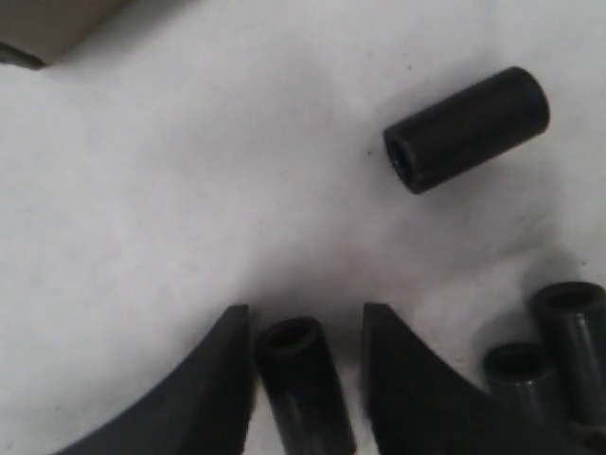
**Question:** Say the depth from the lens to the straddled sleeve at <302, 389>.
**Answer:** Around 10.4 centimetres.

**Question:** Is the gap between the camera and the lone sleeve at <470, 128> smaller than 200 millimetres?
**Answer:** Yes

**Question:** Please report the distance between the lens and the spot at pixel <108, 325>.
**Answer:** Its depth is about 11.2 centimetres.

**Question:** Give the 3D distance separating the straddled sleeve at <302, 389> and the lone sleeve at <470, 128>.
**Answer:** About 6.8 centimetres apart.

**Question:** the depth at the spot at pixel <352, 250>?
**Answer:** It's about 11.8 centimetres away.

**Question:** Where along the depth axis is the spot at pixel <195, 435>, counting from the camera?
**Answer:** That's 6.5 centimetres.

